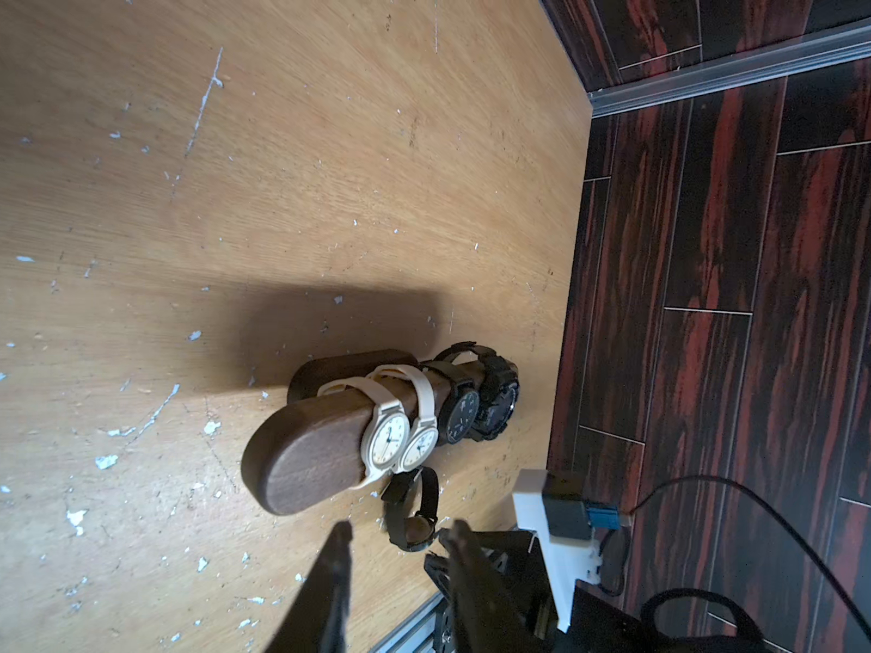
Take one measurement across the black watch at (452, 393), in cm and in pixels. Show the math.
Real size ≈ 5.3 cm
Opposite edges: (445, 361), (463, 435)
Size in the image = √((463 − 445)² + (435 − 361)²) = 76 px
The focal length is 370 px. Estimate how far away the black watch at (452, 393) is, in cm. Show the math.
Depth = focal length × real size / size in the image = 370 × 5.3 / 76 = 25.8 cm
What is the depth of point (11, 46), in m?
0.143
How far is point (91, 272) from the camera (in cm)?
16.8
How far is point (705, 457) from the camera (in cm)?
58.9
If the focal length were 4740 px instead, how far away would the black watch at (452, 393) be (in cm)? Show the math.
Depth = focal length × real size / size in the image = 4740 × 5.3 / 76 = 330.6 cm
